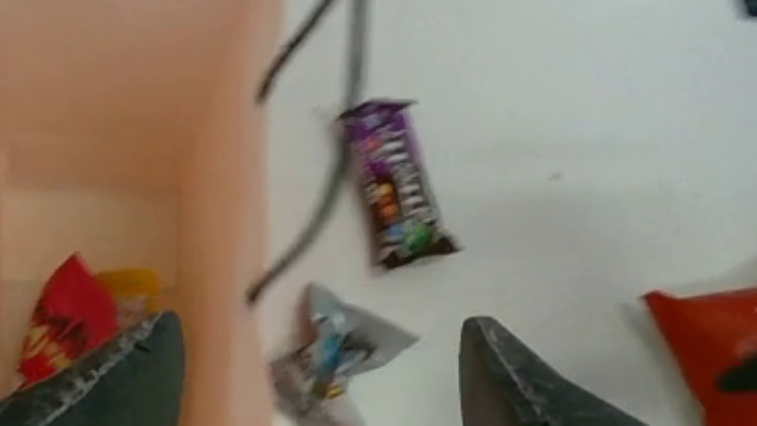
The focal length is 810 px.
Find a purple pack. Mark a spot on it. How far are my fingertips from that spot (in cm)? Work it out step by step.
Where the fingertips would meet: at (317, 333), depth ≈ 14.9 cm
Purple pack: at (410, 233), depth ≈ 57.1 cm
Forward = object depth − fingertip depth = 57.1 − 14.9 = 42.2 cm
Right of the fingertips ≈ 5.0 cm
Down from the fingertips ≈ -2.3 cm
Distance = √(forward² + right² + down²) = √(42.2² + 5.0² + (-2.3)²) = 42.6 cm
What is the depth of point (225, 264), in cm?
34.2
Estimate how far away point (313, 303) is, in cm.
53.8
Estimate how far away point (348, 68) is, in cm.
62.4
